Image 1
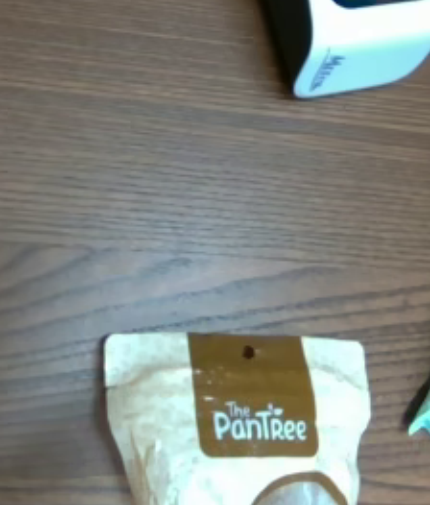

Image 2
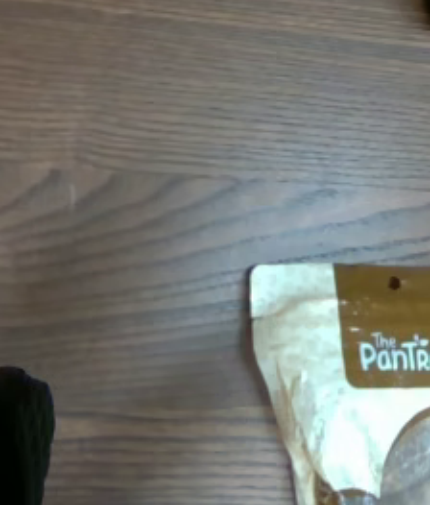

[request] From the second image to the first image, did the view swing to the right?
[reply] yes
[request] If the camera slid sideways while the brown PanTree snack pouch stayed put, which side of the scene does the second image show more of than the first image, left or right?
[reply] left
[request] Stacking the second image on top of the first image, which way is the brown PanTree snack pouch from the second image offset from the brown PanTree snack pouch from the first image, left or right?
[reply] right
